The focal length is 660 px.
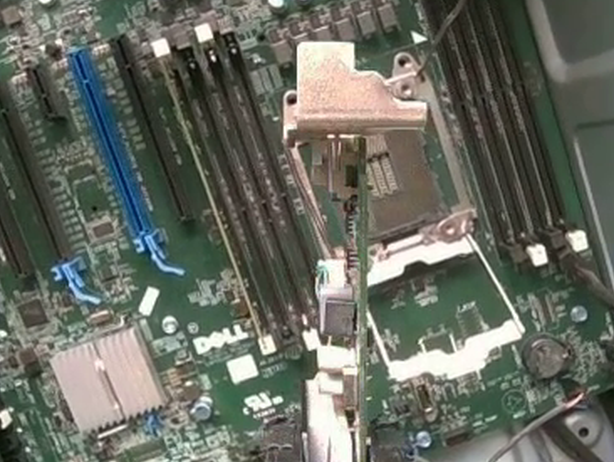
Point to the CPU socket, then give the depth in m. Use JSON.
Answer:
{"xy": [448, 296], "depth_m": 0.331}

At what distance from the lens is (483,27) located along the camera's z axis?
1.040 feet

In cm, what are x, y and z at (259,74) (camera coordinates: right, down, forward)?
(-2.3, -7.4, 31.5)

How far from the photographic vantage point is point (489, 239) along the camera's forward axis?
328 mm

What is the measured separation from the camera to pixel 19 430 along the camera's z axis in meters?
0.32

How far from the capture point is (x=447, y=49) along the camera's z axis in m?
0.32

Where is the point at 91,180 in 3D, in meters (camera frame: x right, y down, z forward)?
(-0.103, -0.024, 0.315)

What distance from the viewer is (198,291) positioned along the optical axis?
0.32m

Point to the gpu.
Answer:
(339, 229)

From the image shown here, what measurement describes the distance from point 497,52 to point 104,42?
186 mm

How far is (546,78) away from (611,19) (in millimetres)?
63

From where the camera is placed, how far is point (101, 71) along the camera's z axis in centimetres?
31.1

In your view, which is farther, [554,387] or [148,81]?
[554,387]

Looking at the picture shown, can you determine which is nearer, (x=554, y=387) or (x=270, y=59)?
(x=270, y=59)

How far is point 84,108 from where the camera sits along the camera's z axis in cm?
31.2

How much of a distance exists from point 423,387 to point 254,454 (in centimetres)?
9.0

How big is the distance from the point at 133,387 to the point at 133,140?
0.12 metres

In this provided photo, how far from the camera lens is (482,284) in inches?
13.02
